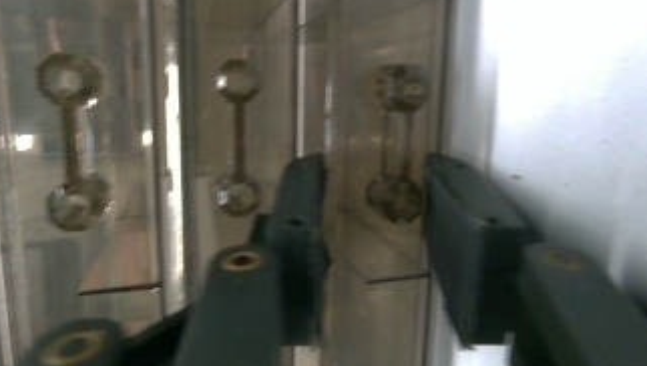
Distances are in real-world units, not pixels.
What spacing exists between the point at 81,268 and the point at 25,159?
0.087ft

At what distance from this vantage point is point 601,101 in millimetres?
71

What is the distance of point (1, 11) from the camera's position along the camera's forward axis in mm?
76

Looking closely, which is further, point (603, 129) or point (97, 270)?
point (97, 270)

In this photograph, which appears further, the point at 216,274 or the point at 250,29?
the point at 250,29

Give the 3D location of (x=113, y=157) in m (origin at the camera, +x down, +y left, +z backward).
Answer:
(-0.005, 0.045, -0.095)

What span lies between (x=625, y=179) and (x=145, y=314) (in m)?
0.095

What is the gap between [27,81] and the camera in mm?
78

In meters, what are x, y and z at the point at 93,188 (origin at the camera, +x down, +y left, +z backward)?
(0.001, 0.048, -0.092)

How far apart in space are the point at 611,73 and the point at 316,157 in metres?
0.055

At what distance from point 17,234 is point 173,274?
32 mm

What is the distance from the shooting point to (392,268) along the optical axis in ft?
0.316

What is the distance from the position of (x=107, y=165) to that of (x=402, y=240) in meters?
0.066

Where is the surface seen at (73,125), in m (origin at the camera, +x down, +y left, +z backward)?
(-0.011, 0.050, -0.087)

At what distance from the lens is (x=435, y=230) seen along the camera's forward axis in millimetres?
86

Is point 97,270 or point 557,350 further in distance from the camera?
point 97,270

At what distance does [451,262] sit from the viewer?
0.079 meters

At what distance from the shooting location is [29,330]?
0.088 m

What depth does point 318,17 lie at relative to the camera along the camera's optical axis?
89 millimetres

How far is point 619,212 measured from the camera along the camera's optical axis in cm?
6.9
